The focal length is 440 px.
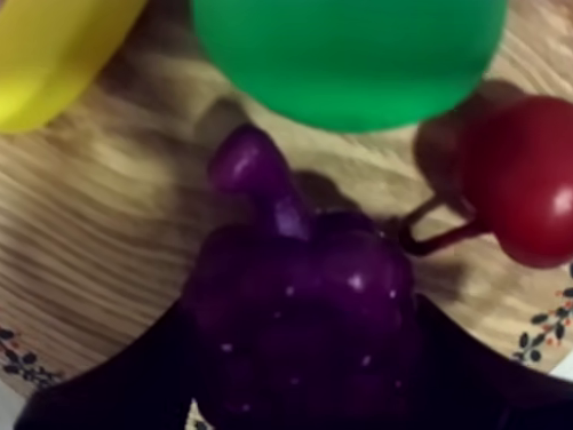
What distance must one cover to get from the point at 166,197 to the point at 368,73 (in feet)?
0.279

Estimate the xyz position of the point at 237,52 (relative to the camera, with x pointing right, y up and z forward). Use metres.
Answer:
(-0.009, 0.031, 0.079)

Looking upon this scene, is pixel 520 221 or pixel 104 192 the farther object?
pixel 104 192

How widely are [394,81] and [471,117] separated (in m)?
0.070

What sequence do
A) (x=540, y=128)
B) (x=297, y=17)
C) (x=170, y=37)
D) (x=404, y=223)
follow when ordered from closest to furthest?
(x=297, y=17)
(x=540, y=128)
(x=170, y=37)
(x=404, y=223)

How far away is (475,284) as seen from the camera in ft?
0.500

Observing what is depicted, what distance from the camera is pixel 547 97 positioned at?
101mm

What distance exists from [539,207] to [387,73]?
55mm

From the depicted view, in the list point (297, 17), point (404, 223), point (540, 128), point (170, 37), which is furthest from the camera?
point (404, 223)

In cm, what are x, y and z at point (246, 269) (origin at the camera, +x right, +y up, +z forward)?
(-0.9, -1.2, 9.9)

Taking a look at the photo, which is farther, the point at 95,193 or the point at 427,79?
the point at 95,193

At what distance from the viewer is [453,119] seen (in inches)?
5.24

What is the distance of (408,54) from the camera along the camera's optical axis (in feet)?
0.241

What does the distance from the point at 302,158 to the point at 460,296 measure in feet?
0.258

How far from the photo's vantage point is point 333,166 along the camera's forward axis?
0.138m

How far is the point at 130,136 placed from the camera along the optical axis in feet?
0.431

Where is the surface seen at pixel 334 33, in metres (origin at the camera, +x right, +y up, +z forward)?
(0.008, 0.032, 0.072)

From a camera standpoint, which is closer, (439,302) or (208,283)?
(208,283)

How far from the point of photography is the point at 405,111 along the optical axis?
8.1 cm

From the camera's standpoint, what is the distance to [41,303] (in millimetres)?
148

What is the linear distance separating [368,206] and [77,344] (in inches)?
4.79

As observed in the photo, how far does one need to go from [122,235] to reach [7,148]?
5.2cm

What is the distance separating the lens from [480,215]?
0.370 ft
